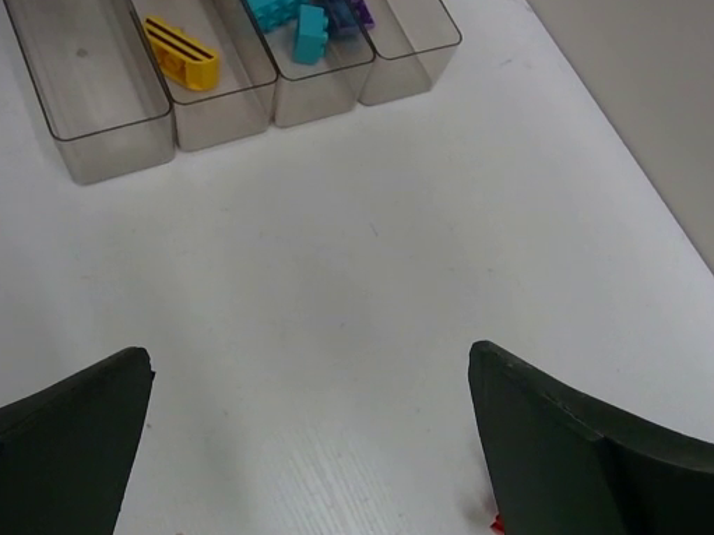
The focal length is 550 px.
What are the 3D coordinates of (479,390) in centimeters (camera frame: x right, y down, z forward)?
(3.1, 3.1, 13.9)

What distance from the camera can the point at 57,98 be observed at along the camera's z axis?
0.407 meters

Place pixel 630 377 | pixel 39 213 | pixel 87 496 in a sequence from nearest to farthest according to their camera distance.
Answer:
1. pixel 87 496
2. pixel 39 213
3. pixel 630 377

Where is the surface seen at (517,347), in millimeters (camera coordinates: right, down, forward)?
(123, 62, 430)

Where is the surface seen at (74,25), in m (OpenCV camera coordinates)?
(-0.226, -0.193, 0.432)

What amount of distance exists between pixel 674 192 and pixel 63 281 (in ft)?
1.680

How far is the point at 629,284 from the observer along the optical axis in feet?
1.567

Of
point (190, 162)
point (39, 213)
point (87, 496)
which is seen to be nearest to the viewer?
point (87, 496)

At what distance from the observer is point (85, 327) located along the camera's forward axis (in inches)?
14.00

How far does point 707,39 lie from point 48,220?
513 millimetres

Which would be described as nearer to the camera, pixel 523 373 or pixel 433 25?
pixel 523 373

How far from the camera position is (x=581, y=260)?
1.554 feet

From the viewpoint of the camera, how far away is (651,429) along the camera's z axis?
0.289 ft

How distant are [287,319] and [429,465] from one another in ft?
0.468

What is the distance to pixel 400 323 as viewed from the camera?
413 millimetres

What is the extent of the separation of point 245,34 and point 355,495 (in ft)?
1.133

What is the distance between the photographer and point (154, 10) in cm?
45.5

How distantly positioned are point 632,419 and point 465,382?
1.064ft

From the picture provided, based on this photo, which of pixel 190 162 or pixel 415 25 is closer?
pixel 190 162

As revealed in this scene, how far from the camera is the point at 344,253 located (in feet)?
1.383

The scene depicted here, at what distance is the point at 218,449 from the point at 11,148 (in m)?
0.261

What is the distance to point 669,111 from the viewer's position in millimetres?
489
